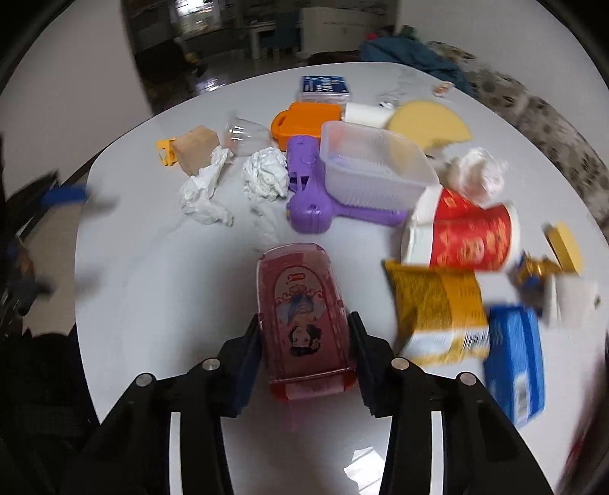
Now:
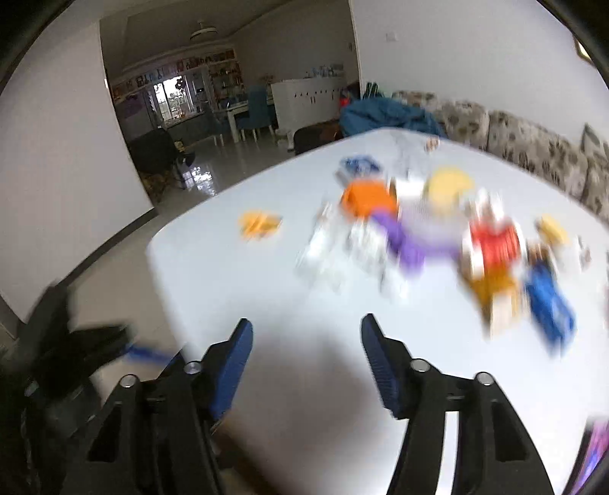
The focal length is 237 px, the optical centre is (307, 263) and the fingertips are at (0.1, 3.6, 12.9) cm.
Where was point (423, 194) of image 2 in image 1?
[384, 125]
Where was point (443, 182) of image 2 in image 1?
[419, 116]
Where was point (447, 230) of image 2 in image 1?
[393, 177]
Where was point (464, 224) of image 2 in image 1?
[429, 179]
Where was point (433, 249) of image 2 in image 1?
[358, 206]
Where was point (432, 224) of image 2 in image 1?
[372, 165]
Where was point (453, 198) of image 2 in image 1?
[430, 144]
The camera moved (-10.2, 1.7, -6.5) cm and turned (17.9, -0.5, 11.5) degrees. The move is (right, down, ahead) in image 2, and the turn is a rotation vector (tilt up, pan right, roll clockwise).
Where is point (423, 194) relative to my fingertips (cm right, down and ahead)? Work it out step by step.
In image 1: (384, 125)
Lens distortion: too large to triangulate
Depth by eye ≈ 28.9 cm
Right of the camera ≈ 16.0 cm
Down from the camera ≈ -9.5 cm
Offset = (right, down, depth) − fingertips = (16.0, -9.5, 28.9) − (0.1, 3.6, 12.9) = (15.9, -13.1, 16.0) cm
Between the fingers? no
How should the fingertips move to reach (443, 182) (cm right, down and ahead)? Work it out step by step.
In image 1: (419, 116)
Lens distortion: too large to triangulate
Depth by eye ≈ 25.2 cm
Right of the camera ≈ 17.1 cm
Down from the camera ≈ -10.2 cm
Offset = (right, down, depth) − fingertips = (17.1, -10.2, 25.2) − (0.1, 3.6, 12.9) = (17.0, -13.8, 12.3) cm
Between the fingers? no
